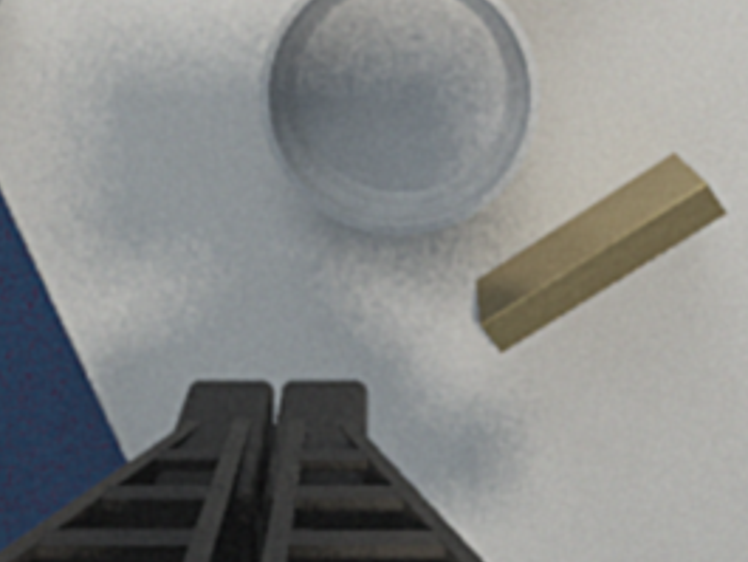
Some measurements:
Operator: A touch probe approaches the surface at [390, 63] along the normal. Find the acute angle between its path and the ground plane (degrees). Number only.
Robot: 90
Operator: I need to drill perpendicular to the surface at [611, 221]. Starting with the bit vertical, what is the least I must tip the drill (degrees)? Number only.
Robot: 90
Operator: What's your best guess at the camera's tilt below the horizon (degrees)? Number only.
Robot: 70
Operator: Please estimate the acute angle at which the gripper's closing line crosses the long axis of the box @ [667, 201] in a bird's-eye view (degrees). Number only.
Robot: 36
